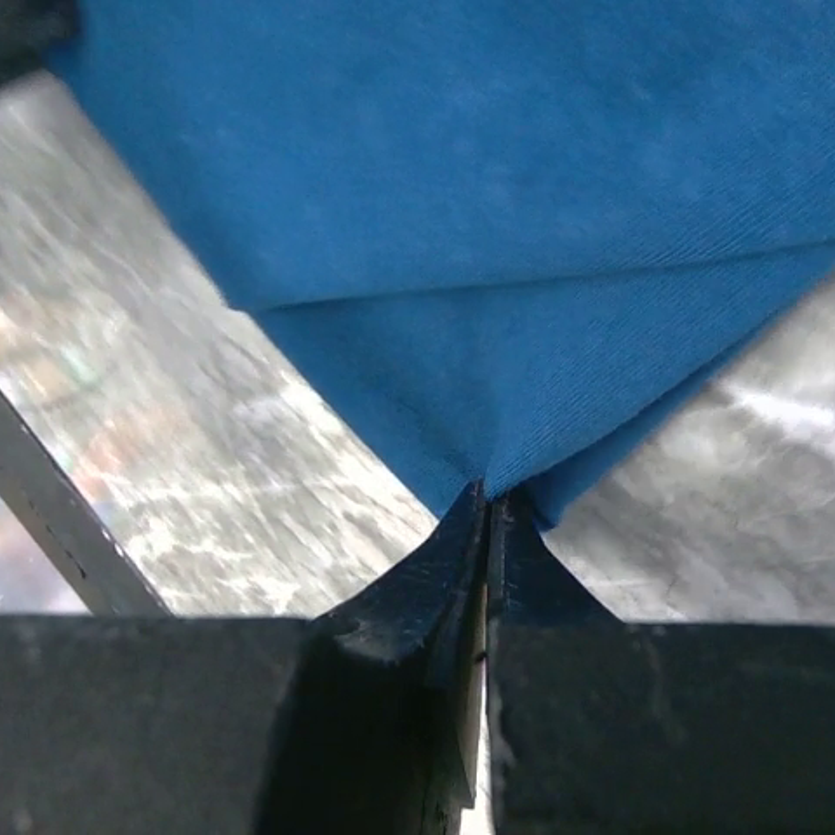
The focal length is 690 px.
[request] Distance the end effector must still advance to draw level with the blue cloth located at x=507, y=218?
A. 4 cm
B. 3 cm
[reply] B
